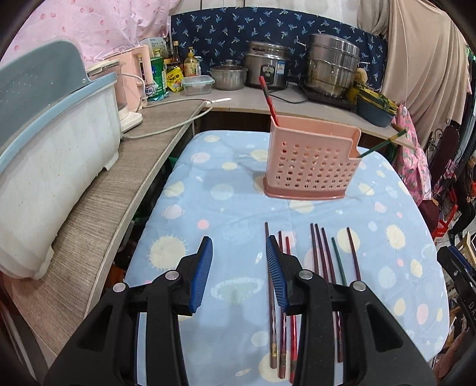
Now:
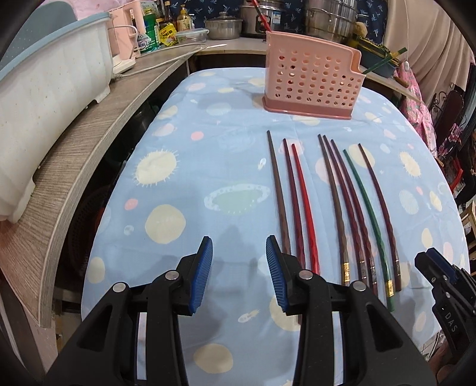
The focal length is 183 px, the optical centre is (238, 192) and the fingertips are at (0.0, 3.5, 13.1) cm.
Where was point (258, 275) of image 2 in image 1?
[251, 345]
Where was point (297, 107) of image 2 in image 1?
[294, 193]
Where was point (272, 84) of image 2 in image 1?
[274, 174]
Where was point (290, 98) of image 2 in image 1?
[289, 186]
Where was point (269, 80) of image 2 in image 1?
[271, 170]
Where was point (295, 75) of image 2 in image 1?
[295, 166]
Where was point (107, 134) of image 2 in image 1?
[123, 223]
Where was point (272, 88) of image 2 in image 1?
[273, 177]
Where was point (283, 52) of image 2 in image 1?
[285, 146]
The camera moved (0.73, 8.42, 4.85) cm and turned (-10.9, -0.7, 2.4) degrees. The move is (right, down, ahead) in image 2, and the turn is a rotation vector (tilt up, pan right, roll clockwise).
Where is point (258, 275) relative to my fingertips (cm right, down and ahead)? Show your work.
In image 1: (251, 345)
Lens distortion: too large to triangulate
Depth by eye ≈ 15.9 cm
Right of the camera ≈ 1.9 cm
Down from the camera ≈ 7.8 cm
From the fingertips = (right, down, depth) − fingertips = (1.9, 7.8, 15.9) − (0.0, 3.5, 13.1) = (1.9, 4.3, 2.8) cm
Is that point where the fingertips would close? no
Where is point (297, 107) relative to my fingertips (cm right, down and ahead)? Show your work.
In image 1: (294, 193)
Lens distortion: too large to triangulate
Depth by eye ≈ 29.1 cm
Right of the camera ≈ 10.5 cm
Down from the camera ≈ -15.4 cm
From the fingertips = (right, down, depth) − fingertips = (10.5, -15.4, 29.1) − (0.0, 3.5, 13.1) = (10.5, -18.9, 16.0) cm
Is that point where the fingertips would close? no
